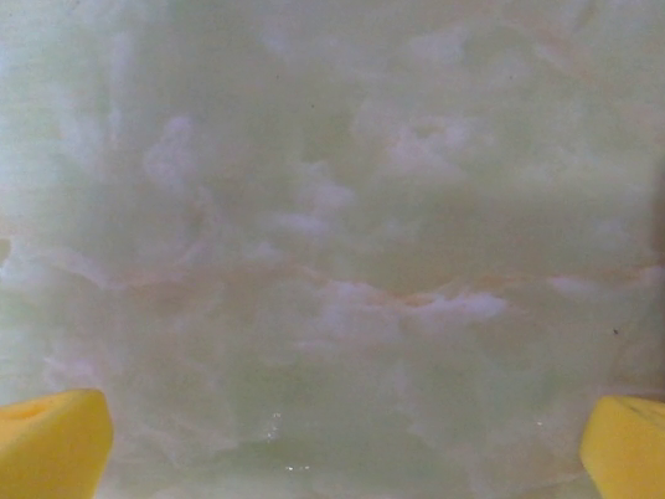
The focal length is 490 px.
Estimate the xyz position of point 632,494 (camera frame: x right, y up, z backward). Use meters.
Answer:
(0.050, -0.041, -0.080)

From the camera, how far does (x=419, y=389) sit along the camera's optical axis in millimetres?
96

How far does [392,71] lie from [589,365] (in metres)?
0.066

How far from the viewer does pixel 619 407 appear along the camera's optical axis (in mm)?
82

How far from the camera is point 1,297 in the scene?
0.107 m

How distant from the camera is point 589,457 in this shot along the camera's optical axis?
3.64 inches

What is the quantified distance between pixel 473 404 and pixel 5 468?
77 mm

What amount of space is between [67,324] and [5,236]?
23mm

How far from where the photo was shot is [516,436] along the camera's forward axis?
0.094 metres

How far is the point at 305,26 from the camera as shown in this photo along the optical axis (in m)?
0.091

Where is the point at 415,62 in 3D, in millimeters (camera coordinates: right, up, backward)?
(15, 35, -88)

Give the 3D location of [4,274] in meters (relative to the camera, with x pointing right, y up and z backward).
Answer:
(-0.070, -0.005, -0.106)

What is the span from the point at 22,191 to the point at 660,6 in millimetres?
128

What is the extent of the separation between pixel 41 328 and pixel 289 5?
0.278 ft

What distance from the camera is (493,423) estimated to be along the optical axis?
94mm

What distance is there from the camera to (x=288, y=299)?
0.097m

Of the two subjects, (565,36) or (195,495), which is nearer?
(565,36)

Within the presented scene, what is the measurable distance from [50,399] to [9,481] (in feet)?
0.054

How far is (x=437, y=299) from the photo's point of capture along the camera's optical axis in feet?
0.305
